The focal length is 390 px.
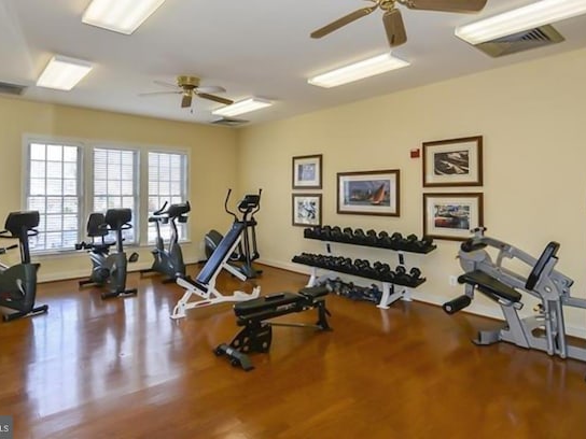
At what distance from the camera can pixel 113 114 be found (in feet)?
21.2

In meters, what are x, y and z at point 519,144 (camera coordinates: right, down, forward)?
(2.38, -0.78, 4.08)

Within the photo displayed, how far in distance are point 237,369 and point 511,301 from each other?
7.88 ft

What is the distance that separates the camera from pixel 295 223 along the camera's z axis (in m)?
6.83

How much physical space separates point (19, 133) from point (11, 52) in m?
2.34

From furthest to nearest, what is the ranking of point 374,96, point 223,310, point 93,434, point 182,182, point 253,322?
point 182,182, point 374,96, point 223,310, point 253,322, point 93,434

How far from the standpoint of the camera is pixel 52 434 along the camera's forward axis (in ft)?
7.05

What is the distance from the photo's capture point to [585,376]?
2958mm

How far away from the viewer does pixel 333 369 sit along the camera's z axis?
9.96ft

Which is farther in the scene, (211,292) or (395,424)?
(211,292)

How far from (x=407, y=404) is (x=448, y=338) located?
1398 mm

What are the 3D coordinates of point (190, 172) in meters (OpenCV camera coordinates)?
(-1.99, -0.91, 7.43)

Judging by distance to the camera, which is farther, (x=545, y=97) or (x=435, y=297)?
(x=435, y=297)

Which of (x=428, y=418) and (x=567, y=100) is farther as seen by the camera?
(x=567, y=100)

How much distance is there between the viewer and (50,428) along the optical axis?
220cm

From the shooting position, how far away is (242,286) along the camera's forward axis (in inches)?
230

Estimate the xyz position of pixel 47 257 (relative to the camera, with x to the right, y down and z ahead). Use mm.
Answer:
(-3811, 595, 5924)

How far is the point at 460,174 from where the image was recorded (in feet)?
14.9

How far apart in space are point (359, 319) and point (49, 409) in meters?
2.96

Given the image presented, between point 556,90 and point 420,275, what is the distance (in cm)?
244

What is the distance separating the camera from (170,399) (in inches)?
101

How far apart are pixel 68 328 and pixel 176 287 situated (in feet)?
6.12

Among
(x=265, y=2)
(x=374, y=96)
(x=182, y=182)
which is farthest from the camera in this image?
(x=182, y=182)
